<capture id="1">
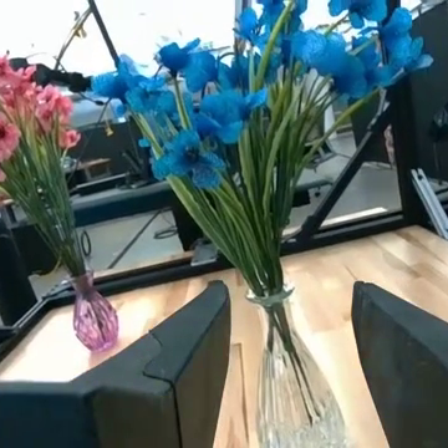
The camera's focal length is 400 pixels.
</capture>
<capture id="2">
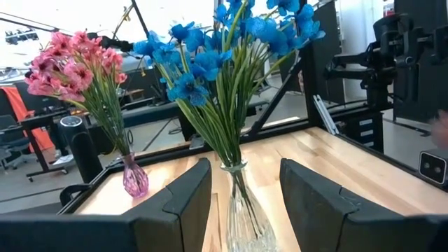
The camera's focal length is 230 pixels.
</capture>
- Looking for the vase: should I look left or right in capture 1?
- left
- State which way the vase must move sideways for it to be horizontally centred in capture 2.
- right
